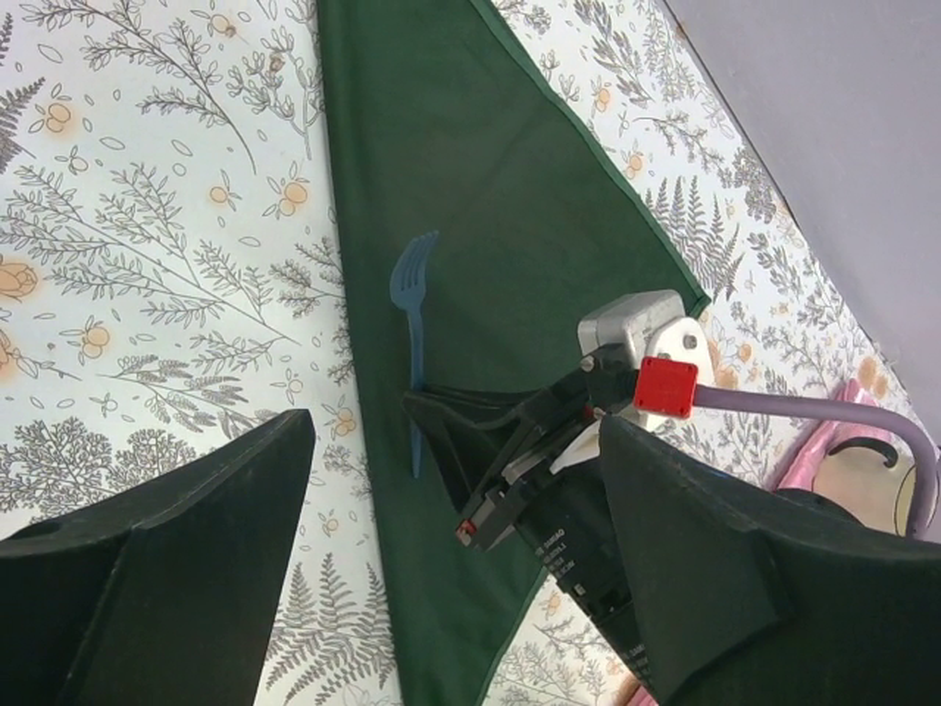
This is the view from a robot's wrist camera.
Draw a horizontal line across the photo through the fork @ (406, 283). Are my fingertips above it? Nope.
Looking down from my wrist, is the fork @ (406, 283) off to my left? yep
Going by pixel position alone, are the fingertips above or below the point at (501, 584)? The fingertips appear above the point at (501, 584) in the picture.
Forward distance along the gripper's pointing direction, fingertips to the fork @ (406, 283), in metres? Something like 0.185 m.
